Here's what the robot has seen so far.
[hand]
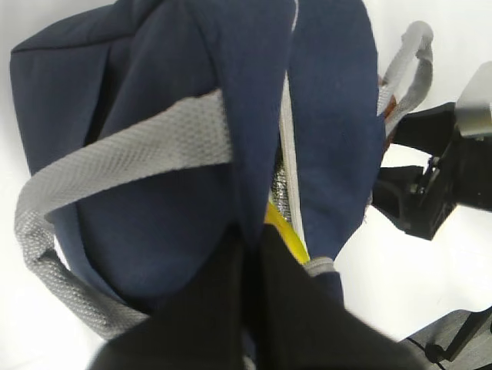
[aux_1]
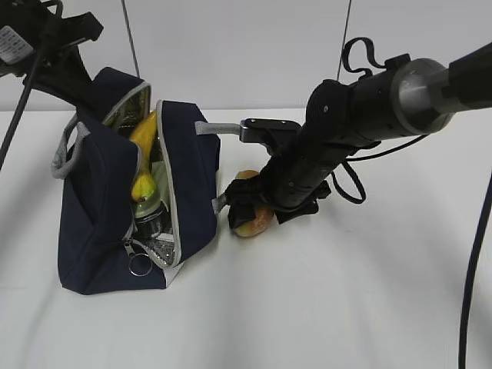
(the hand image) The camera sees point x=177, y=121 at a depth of 104 mm.
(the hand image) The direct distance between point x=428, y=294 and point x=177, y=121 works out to 411 mm.
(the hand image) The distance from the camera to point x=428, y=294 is 418 mm.
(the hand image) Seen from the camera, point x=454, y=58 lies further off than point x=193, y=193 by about 266 mm.
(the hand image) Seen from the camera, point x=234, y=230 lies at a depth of 111 mm.
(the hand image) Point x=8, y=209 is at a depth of 264 mm.
